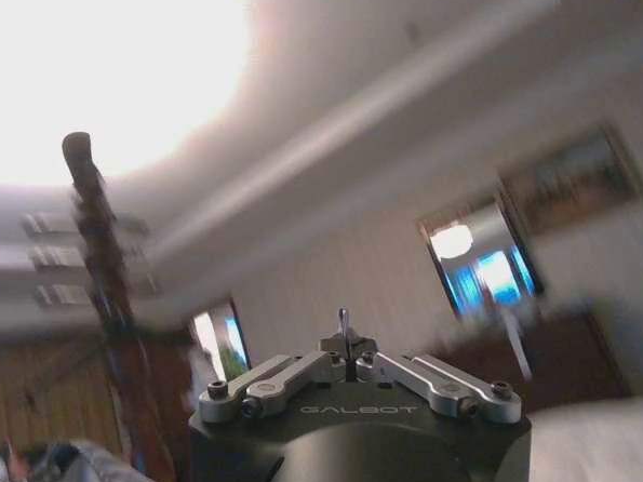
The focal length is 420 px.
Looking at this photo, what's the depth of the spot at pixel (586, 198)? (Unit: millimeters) 3066 millimeters
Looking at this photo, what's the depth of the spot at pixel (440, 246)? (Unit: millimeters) 3591 millimeters
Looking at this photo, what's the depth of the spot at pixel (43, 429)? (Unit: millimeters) 4280 millimeters
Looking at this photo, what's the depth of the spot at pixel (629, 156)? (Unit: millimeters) 2938 millimeters
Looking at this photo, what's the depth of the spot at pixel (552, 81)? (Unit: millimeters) 3226 millimeters
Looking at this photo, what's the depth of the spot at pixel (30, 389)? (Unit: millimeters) 4340 millimeters
